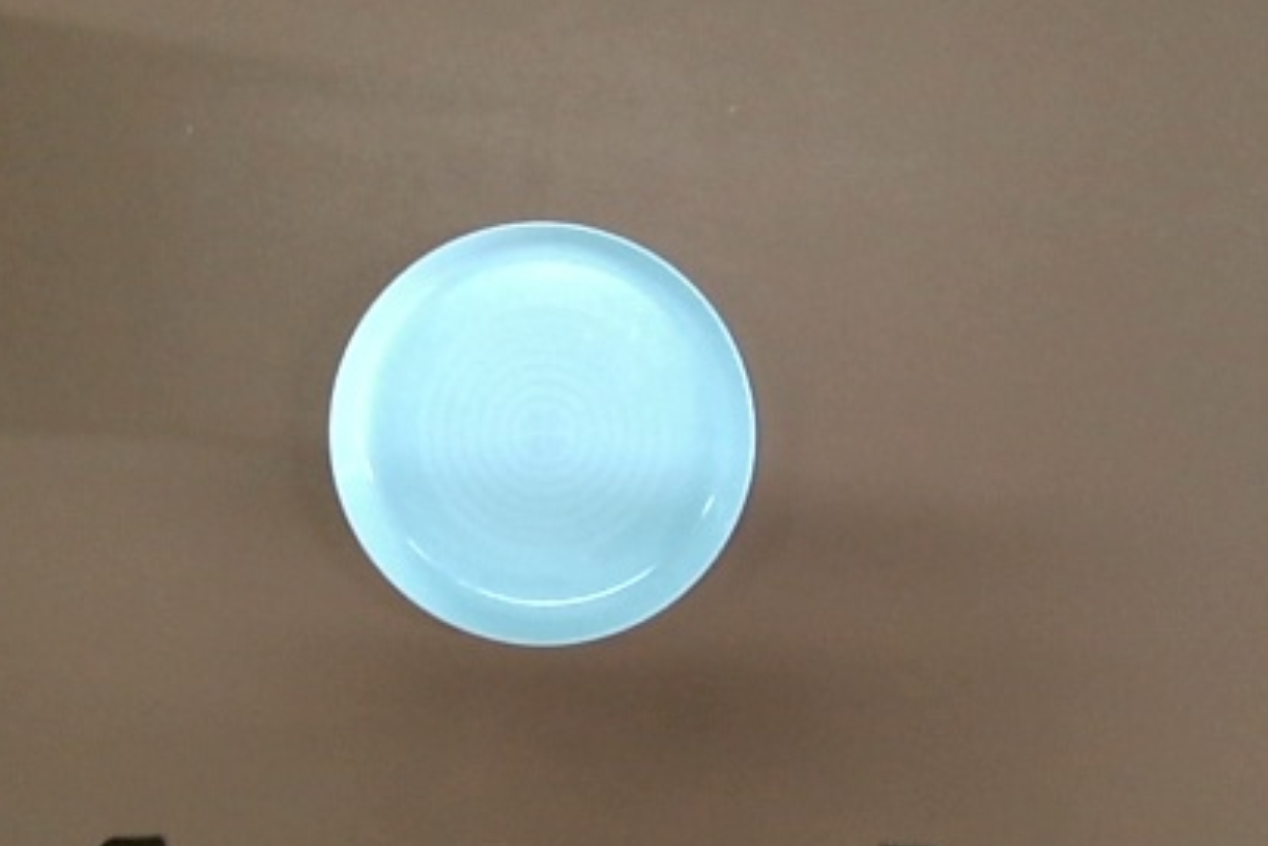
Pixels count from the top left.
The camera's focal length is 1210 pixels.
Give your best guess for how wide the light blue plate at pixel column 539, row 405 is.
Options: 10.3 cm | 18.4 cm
18.4 cm
